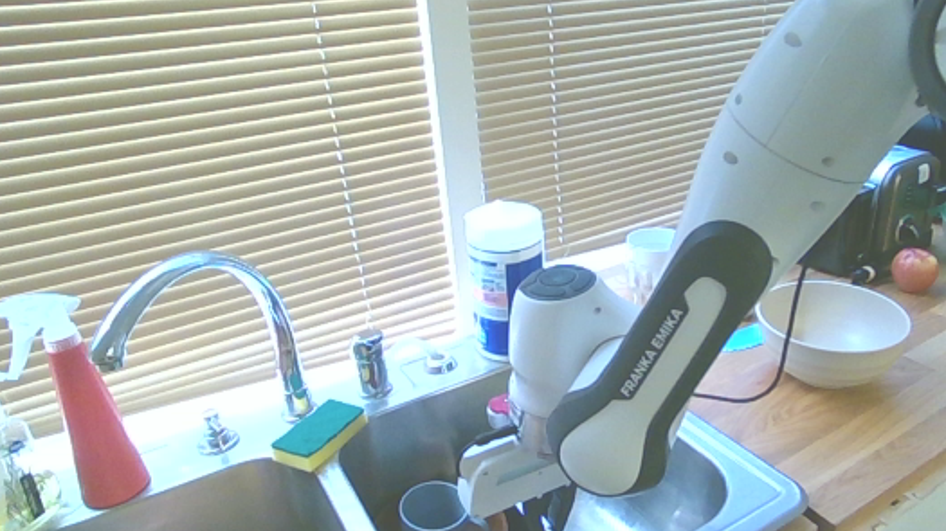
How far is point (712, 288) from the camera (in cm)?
46.3
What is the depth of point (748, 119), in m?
0.453
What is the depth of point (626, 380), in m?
0.507
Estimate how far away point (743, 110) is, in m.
0.458
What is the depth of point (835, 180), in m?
0.444
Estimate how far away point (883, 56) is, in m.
0.401
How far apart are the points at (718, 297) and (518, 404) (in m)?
0.277
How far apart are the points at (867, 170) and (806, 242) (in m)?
0.058
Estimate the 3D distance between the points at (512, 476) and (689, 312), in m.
0.316
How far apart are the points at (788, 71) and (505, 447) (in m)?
0.436
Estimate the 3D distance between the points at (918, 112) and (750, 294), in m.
0.144
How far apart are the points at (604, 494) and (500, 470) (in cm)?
16.5
